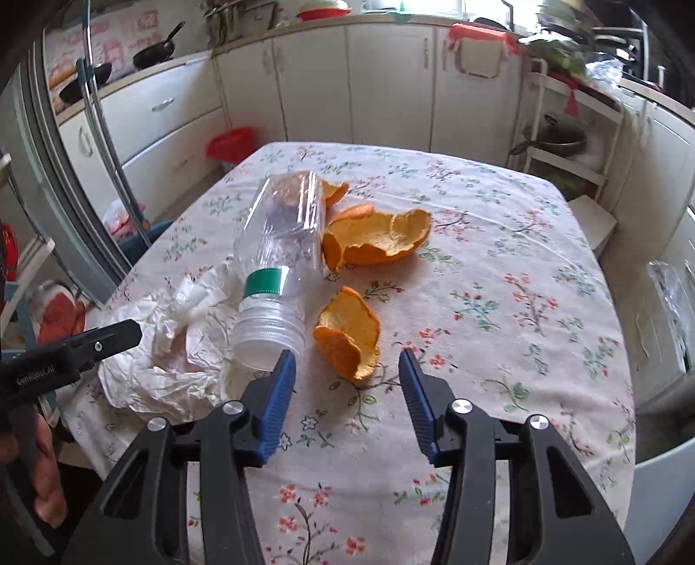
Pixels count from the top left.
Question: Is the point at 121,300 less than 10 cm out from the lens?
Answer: no

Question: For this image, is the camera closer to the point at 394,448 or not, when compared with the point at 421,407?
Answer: no

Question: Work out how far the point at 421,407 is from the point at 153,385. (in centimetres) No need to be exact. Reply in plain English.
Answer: Close to 16 cm.

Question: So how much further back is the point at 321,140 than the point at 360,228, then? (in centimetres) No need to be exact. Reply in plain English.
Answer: Depth difference is 100 cm.

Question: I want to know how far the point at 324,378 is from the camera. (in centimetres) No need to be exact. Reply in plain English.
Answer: Close to 15 cm.

